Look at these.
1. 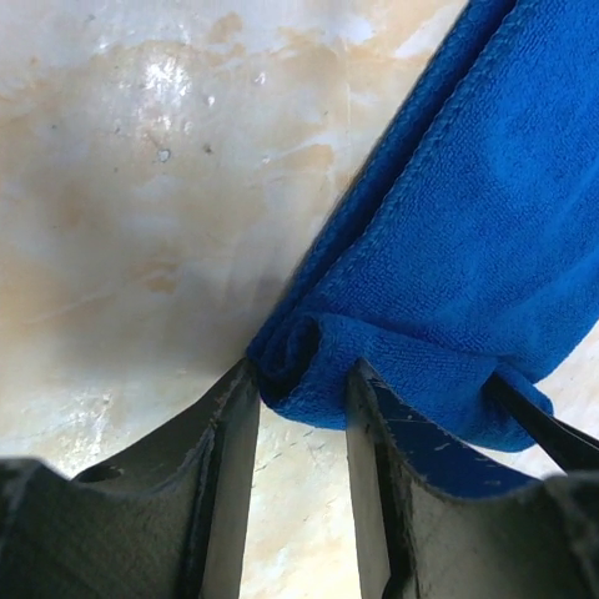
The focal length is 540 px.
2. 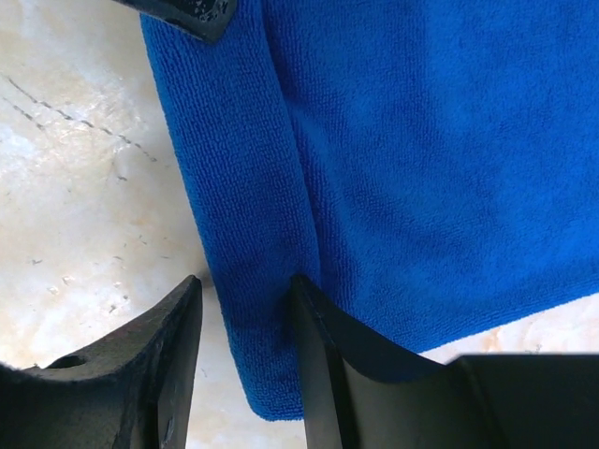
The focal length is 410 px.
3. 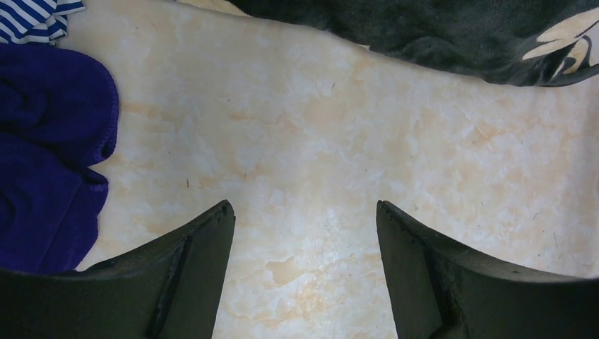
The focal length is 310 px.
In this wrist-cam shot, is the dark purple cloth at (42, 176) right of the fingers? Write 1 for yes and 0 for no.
0

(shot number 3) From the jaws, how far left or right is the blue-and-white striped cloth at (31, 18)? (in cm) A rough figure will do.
20 centimetres left

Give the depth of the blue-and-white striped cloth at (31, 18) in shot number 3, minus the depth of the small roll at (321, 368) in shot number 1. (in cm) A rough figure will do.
8 centimetres

